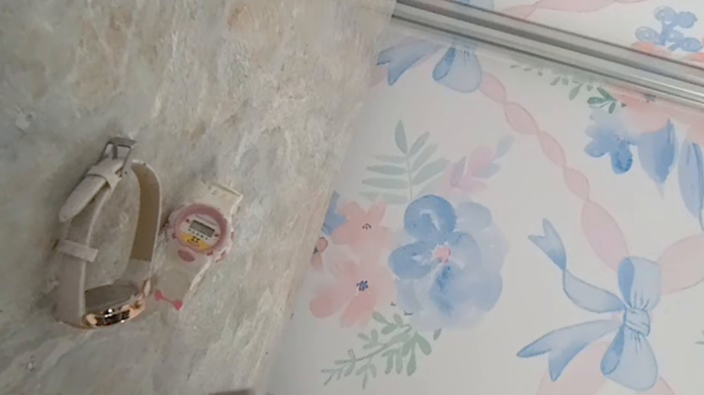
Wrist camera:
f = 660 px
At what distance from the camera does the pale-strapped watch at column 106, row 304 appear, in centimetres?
approx. 26.0 centimetres
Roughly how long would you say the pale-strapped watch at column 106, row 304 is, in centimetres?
approx. 7.1 centimetres
